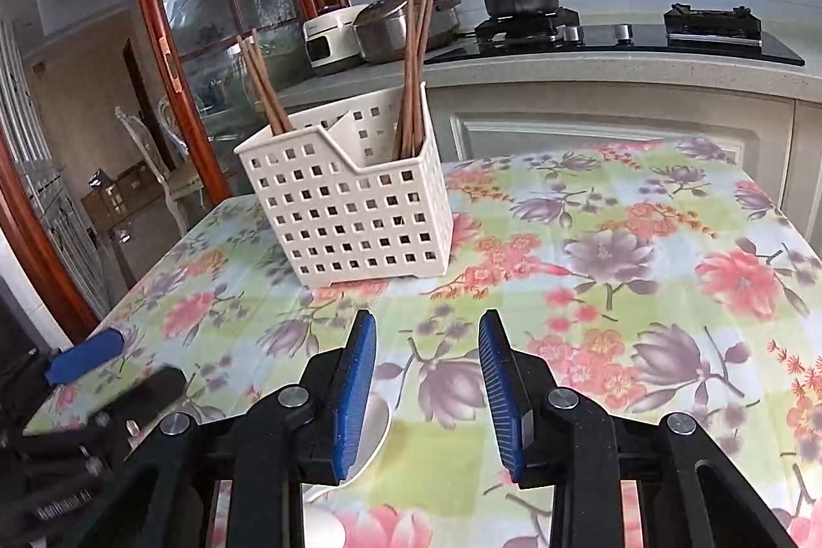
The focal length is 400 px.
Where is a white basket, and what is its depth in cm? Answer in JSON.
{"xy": [349, 212], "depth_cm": 31.0}
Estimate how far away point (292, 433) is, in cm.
7.1
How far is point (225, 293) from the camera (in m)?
0.392
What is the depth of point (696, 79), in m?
0.458
